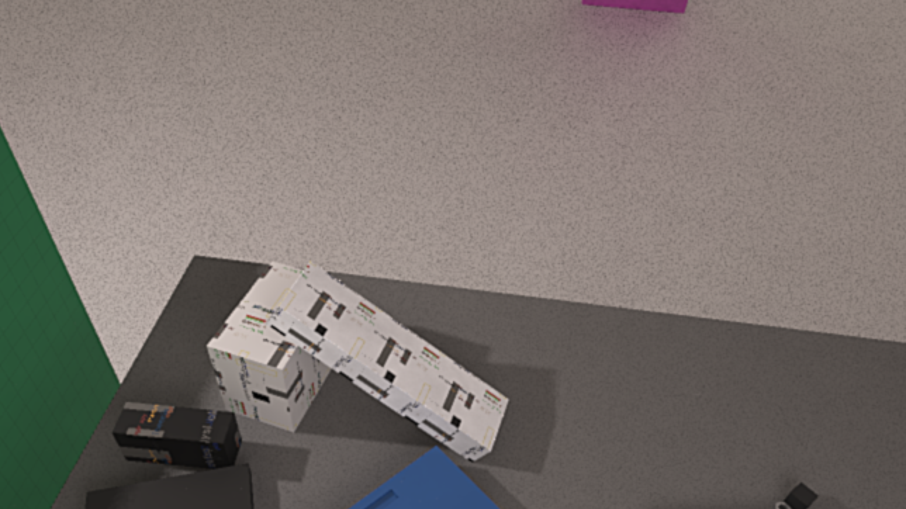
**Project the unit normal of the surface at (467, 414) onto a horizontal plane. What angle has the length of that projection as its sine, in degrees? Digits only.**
29

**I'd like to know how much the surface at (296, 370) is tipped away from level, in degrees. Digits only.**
90

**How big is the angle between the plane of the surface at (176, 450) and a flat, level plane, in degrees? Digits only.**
90

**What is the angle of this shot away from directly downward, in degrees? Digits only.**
49

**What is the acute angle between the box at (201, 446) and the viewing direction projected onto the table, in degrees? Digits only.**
89

